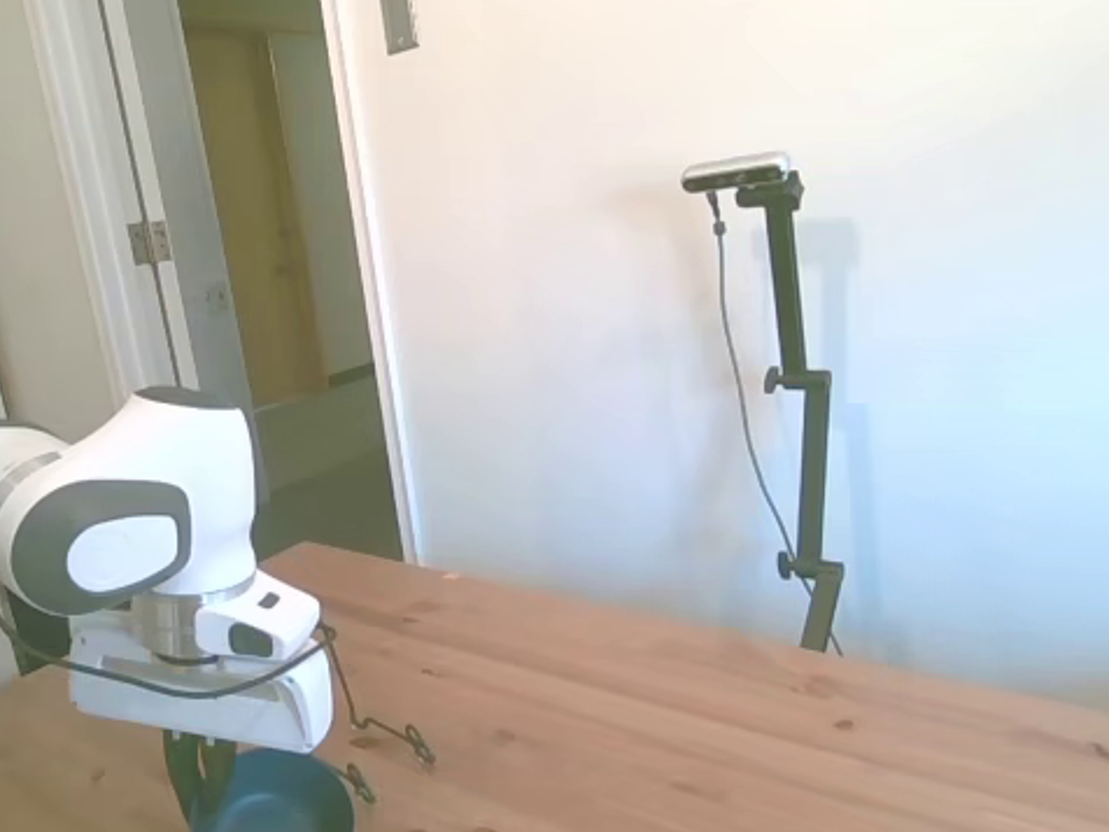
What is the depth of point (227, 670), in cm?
64.8
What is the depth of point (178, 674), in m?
0.663
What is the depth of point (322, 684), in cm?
65.4
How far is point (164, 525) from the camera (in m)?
0.564
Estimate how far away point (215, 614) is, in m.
0.617
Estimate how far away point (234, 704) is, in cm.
65.5
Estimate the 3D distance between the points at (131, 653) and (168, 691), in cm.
3.8
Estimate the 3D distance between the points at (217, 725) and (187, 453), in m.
0.213
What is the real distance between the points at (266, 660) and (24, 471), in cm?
20.1
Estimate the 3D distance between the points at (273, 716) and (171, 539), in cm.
16.3
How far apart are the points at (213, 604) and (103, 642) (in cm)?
10.9
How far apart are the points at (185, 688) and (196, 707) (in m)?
0.016
